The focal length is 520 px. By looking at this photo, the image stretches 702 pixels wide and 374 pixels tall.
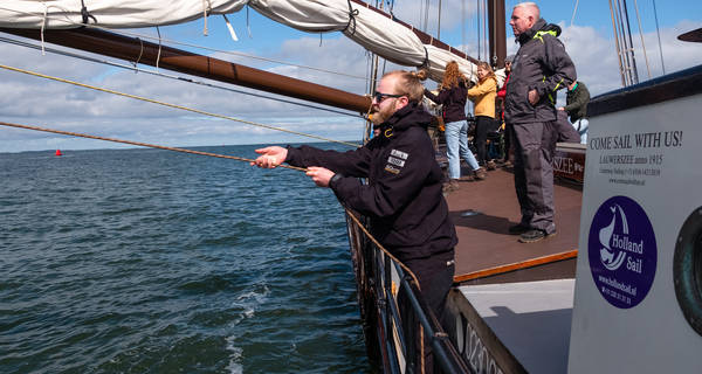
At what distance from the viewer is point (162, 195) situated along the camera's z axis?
26688mm

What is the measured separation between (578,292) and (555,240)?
111 inches

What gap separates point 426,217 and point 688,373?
1692mm

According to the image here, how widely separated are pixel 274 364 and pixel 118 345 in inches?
87.2

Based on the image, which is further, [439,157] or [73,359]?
[439,157]

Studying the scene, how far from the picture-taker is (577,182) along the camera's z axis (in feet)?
23.6

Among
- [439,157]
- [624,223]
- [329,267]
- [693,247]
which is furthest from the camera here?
[439,157]

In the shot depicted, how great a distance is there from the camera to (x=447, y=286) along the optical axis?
9.80ft

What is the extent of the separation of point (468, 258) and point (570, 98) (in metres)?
5.85

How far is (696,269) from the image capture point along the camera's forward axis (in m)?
1.21

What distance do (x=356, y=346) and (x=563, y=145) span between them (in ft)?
14.1

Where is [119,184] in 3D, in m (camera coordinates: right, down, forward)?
(-15.99, -0.20, 36.22)

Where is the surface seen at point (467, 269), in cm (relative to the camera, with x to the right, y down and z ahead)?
(88, 63, 398)

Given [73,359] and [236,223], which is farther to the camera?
[236,223]

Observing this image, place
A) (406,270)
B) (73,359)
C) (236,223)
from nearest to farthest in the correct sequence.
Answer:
(406,270) < (73,359) < (236,223)

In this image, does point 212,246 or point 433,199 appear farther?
point 212,246

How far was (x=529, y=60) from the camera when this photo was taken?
432cm

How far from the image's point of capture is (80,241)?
1437 cm

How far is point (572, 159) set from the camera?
7234mm

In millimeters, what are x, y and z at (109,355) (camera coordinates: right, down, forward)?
(-3036, 2125, 6578)

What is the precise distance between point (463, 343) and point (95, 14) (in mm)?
3984

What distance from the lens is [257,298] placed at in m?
8.71

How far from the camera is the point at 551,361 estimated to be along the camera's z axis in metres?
2.46
